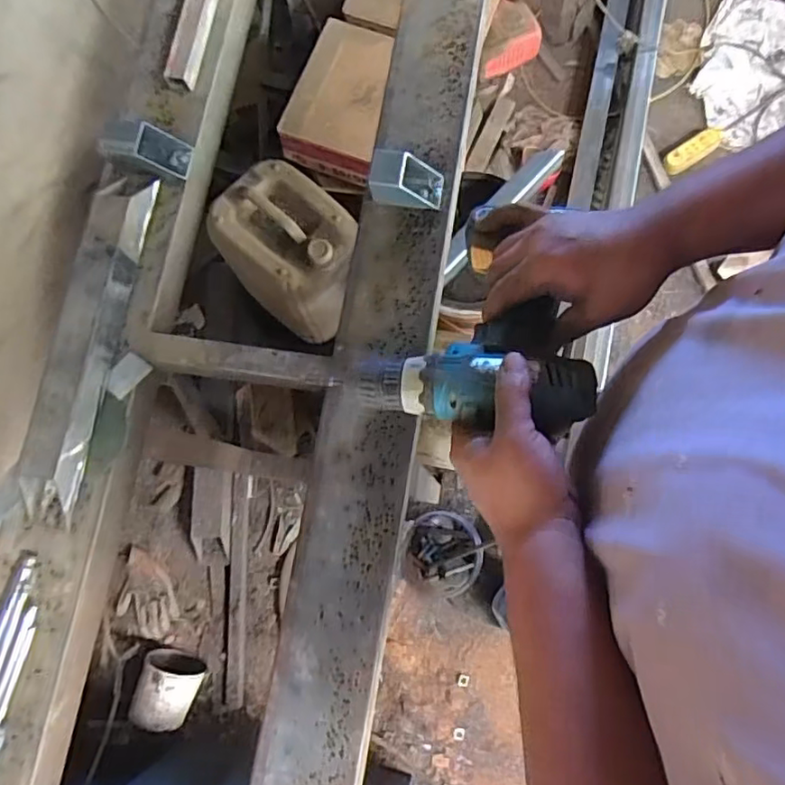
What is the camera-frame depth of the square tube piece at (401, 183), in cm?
62.9
